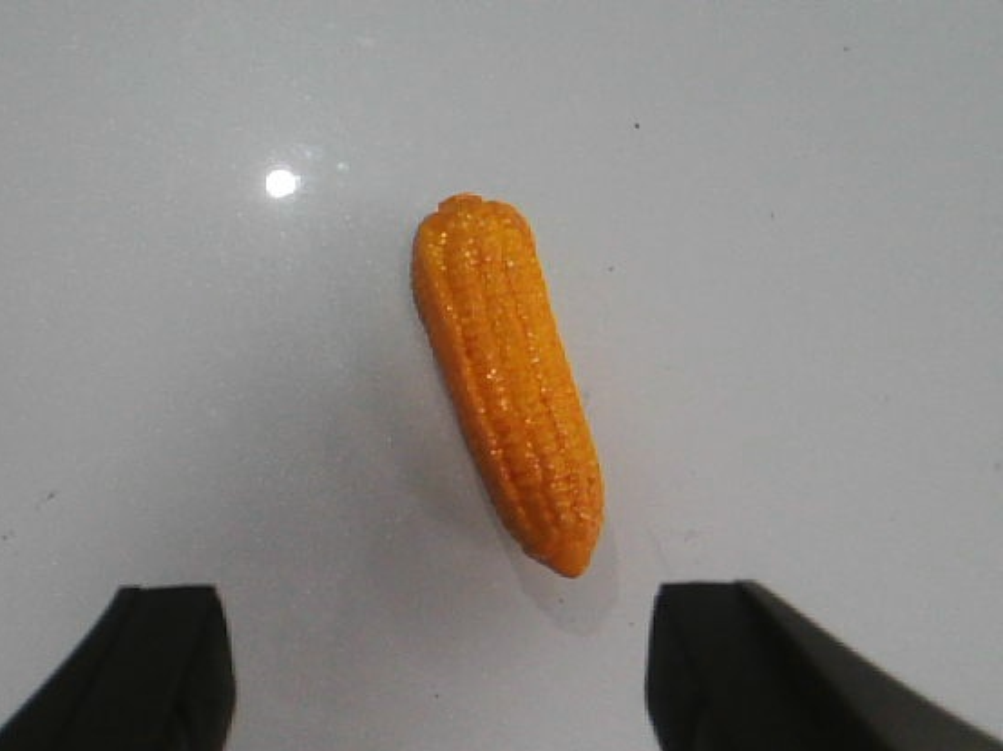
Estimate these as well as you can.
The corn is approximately 41 mm in width.
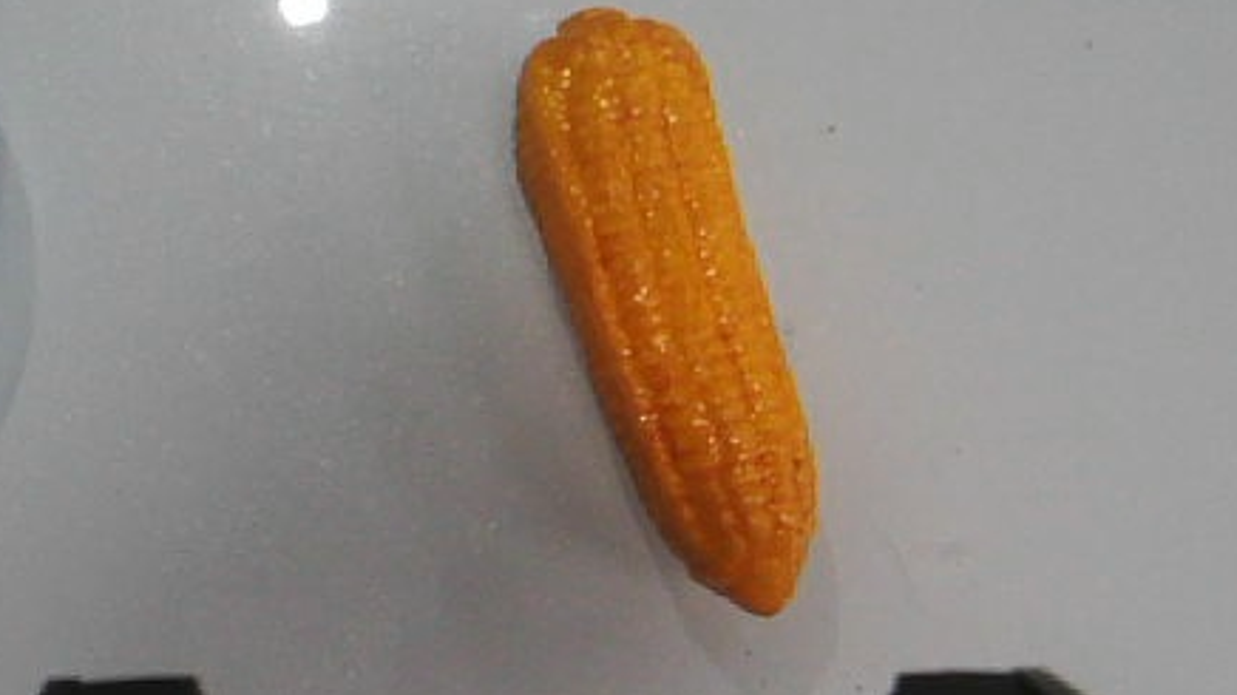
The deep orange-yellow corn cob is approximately 42 mm in width.
